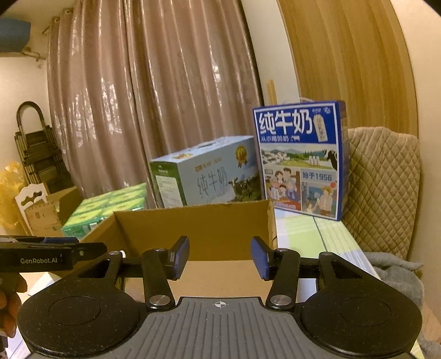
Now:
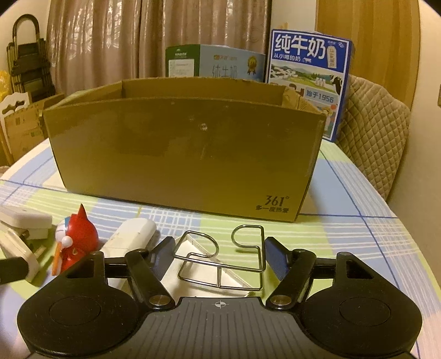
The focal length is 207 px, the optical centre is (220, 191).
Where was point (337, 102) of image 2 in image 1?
[336, 179]
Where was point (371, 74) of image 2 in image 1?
[369, 117]
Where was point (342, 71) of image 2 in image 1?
[334, 142]
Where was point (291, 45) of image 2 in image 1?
[276, 124]
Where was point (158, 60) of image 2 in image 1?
[162, 140]
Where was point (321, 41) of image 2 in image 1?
[305, 112]
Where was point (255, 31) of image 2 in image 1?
[248, 90]
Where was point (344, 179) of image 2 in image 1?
hidden
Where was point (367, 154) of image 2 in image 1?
[381, 207]
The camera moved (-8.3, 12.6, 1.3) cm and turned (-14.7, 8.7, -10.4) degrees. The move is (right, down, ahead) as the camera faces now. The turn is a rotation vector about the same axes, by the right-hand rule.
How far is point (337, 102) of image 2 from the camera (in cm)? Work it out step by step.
In image 1: (336, 179)
Lens distortion: too large to triangulate
Estimated depth ≈ 41.3 cm
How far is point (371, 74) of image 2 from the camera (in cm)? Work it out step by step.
In image 1: (369, 117)
Lens distortion: too large to triangulate
Estimated depth ≈ 47.6 cm
